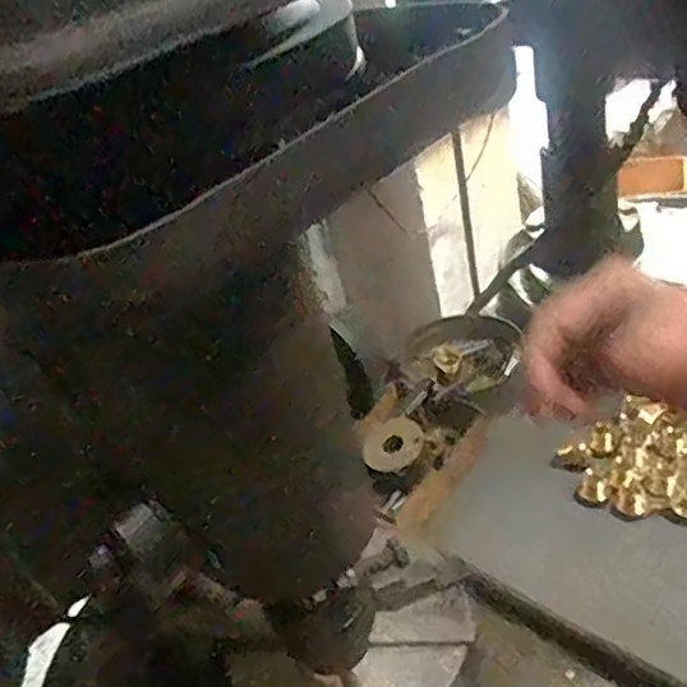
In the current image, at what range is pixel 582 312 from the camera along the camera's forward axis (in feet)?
1.131

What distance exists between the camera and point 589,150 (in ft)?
3.022

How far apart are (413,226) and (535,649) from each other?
3.172ft

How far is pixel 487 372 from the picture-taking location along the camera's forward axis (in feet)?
2.872

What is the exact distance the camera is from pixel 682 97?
2.708 feet

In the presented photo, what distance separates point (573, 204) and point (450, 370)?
0.945ft

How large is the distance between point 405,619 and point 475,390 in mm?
430

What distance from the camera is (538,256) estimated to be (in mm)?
1036

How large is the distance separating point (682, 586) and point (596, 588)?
2.80 inches

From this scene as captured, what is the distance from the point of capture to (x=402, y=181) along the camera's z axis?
1321 millimetres

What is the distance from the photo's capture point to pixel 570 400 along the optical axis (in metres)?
0.368

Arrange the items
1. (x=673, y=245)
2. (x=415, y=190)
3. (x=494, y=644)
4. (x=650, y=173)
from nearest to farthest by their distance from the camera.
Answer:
(x=494, y=644) < (x=673, y=245) < (x=650, y=173) < (x=415, y=190)

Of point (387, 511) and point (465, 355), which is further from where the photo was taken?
point (465, 355)

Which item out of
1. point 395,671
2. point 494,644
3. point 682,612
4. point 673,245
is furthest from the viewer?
point 673,245

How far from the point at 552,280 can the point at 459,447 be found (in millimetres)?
284

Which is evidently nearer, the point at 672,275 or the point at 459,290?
the point at 672,275

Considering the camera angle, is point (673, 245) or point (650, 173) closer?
point (673, 245)

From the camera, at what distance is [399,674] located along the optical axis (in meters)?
0.444

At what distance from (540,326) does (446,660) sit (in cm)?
23.0

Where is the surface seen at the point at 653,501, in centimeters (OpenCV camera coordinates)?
(29.0, 14.8, 67.2)

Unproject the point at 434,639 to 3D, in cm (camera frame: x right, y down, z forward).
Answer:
(5.8, 18.8, 45.6)

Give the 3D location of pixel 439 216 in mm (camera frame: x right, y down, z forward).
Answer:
(183, -241, 1365)

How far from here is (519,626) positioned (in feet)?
1.774
